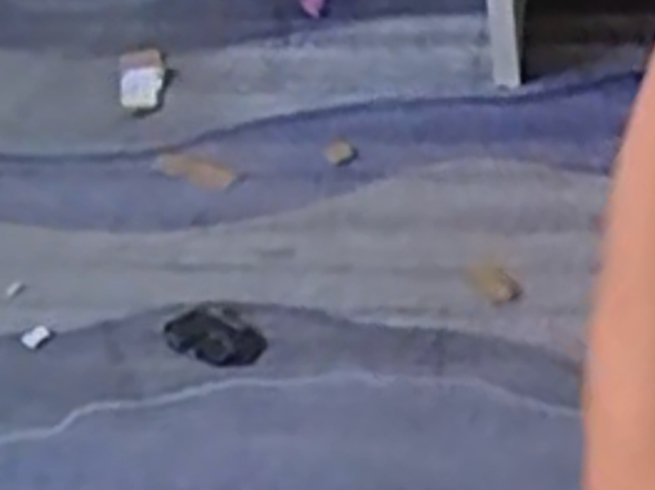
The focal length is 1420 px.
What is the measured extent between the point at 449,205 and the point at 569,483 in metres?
0.44

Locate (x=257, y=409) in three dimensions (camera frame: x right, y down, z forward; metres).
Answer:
(-0.073, 0.174, 1.520)

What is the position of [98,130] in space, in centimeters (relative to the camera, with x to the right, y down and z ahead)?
(-29.0, -14.5, 188.6)

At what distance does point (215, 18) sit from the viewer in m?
1.96

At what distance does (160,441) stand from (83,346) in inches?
6.57

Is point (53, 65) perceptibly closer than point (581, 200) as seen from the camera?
No

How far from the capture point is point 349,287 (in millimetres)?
1613

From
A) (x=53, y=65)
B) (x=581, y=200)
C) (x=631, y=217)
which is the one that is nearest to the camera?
(x=631, y=217)

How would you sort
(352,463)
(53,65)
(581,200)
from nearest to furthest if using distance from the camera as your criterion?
(352,463) → (581,200) → (53,65)

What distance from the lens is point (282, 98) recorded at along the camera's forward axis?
6.127 ft

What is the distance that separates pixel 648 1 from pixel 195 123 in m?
0.60

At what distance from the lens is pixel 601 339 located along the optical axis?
42.7cm

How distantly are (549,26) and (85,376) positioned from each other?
29.30 inches

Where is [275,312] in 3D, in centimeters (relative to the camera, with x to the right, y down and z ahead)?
(-5.8, 7.6, 161.8)

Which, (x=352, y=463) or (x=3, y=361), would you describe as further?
(x=3, y=361)

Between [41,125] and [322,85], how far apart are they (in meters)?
0.37

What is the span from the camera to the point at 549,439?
1374mm

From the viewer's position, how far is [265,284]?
5.424ft

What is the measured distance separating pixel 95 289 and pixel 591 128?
0.61 meters

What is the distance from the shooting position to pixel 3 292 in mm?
1709

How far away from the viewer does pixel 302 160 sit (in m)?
1.80

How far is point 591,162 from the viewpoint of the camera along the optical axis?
1.62 meters
